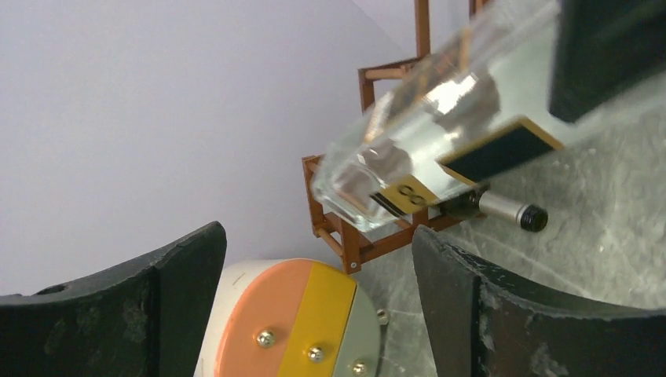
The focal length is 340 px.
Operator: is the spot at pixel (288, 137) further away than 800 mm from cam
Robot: No.
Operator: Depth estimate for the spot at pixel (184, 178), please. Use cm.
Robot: 57.3 cm.
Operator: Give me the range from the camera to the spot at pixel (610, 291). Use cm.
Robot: 33.7 cm.
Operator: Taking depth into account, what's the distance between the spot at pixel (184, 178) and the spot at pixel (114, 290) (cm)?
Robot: 53.7 cm.
